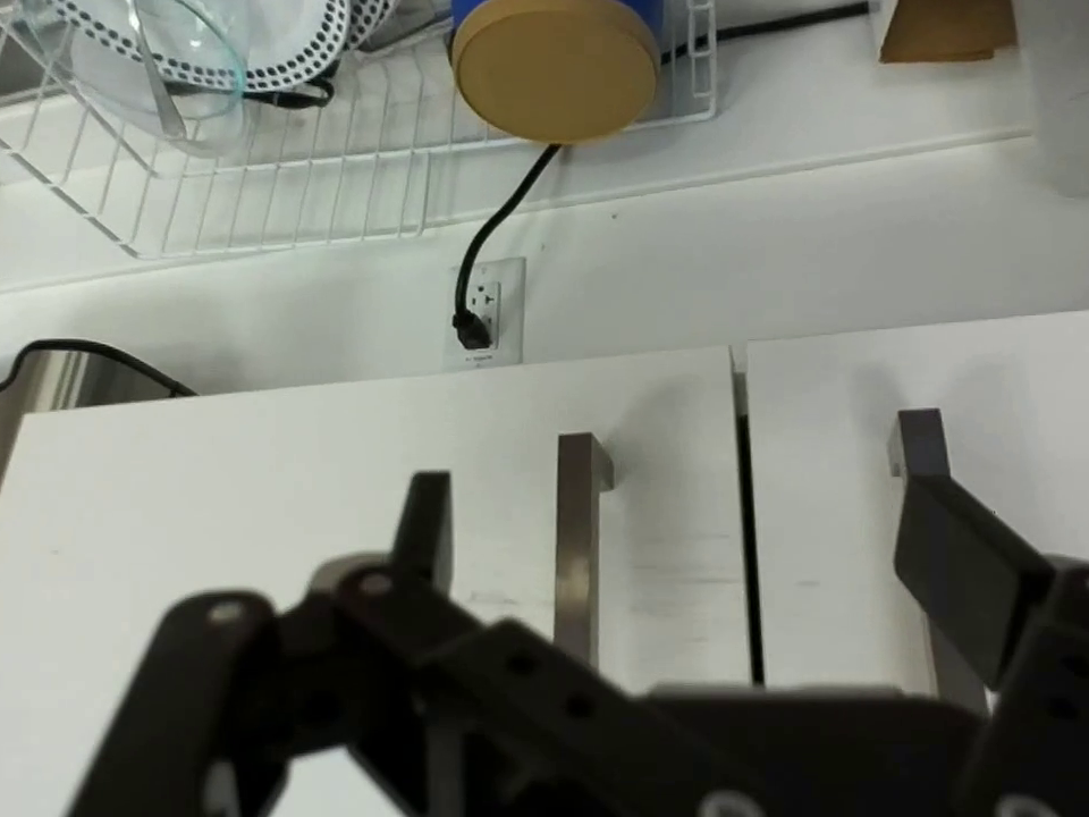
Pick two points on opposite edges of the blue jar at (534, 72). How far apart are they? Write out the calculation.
Real span ~ 15.0 cm
Edges: (454, 72), (658, 72)
Apparent span = 658 - 454 = 204 px
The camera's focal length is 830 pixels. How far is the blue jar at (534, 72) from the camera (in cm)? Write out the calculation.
Depth = focal length * real span / apparent span = 830 * 15.0 / 204 = 61.0 cm
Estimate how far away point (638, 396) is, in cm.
32.4
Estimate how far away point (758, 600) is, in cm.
29.5
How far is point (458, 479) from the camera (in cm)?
33.0
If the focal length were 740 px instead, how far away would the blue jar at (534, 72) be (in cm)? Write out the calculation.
Depth = focal length * real span / apparent span = 740 * 15.0 / 204 = 54.4 cm
